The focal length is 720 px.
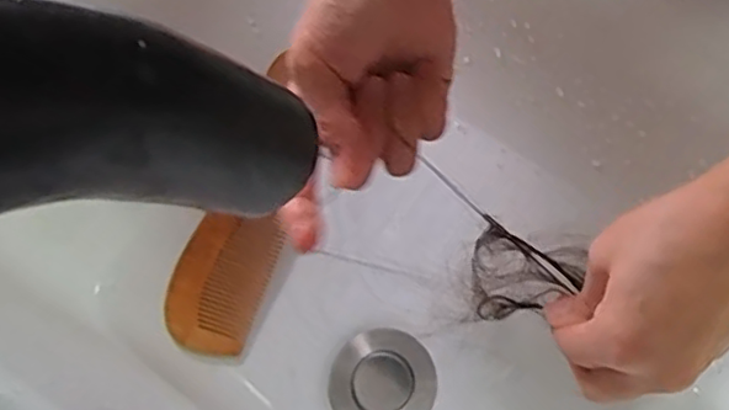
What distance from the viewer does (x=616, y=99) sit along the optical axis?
375mm

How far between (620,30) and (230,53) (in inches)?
9.13

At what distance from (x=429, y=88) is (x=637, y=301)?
0.14m

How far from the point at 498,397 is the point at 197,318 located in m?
0.17

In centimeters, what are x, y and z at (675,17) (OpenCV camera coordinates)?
(15.6, -9.4, 33.7)

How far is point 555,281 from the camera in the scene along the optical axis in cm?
36.1

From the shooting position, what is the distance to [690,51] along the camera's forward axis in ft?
1.11

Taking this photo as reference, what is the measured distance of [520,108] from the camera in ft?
1.34

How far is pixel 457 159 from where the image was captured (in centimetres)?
42.9

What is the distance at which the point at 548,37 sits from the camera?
381mm

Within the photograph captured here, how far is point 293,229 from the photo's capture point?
320 mm

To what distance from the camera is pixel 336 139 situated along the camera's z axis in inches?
12.63

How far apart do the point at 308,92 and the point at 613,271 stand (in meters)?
0.15

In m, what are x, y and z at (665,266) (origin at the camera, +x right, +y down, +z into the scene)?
(0.118, 0.024, 0.271)

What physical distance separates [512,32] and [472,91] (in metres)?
0.04

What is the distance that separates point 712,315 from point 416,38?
17.7 centimetres

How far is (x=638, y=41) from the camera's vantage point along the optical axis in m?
0.35

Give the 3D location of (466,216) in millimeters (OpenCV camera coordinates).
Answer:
(61, 6, 423)
